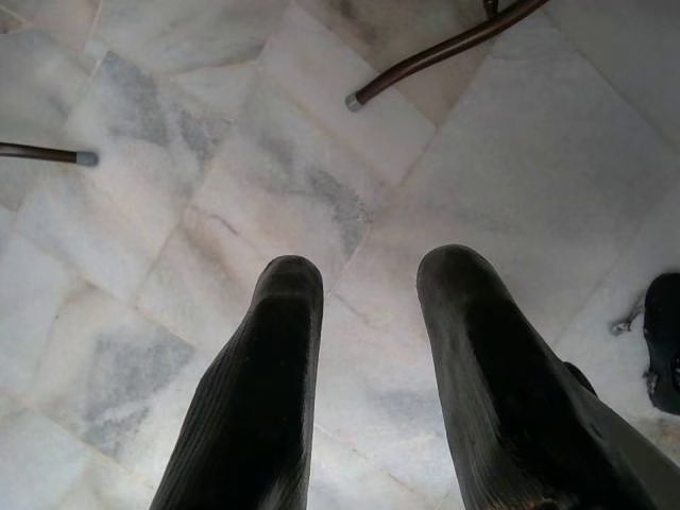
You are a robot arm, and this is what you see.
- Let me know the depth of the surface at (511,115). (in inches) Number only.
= 25.7
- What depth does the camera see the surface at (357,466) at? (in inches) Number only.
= 26.5
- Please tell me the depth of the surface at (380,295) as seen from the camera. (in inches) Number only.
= 26.3
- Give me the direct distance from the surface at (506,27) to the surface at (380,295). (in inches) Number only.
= 17.4
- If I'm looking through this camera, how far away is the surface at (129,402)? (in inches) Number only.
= 29.0
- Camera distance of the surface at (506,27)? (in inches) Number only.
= 24.8
